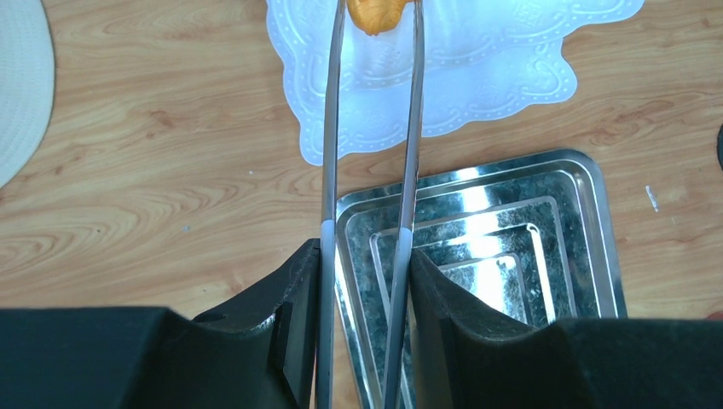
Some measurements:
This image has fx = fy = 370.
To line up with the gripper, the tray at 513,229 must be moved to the left in this image.
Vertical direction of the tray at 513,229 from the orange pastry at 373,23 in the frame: down
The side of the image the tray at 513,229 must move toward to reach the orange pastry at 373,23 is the left.
